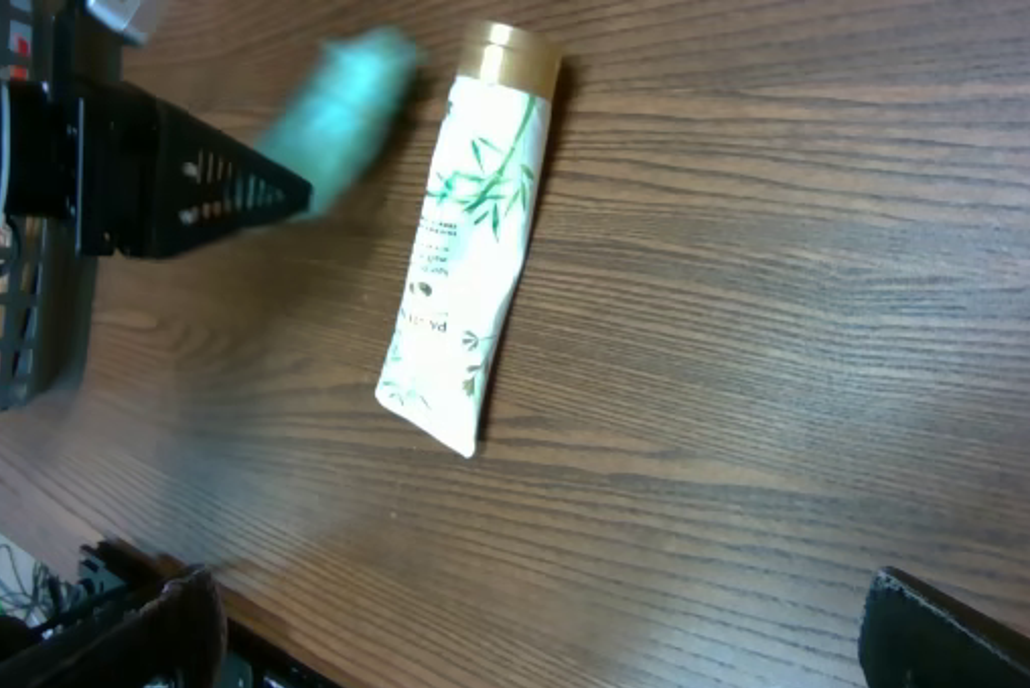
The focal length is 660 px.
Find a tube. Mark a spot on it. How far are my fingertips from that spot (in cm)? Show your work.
Where the fingertips would meet: at (537, 603), depth ≈ 9.5 cm
Tube: at (485, 173), depth ≈ 31.4 cm
Ahead = object depth - fingertip depth = 31.4 - 9.5 = 21.9 cm
Right of the fingertips ≈ -2.5 cm
Down from the fingertips ≈ -12.5 cm
Distance = √(ahead² + right² + down²) = √(21.9² + (-2.5)² + (-12.5)²) = 25.3 cm
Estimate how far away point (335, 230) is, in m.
0.422
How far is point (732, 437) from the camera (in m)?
0.293
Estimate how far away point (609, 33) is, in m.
0.323
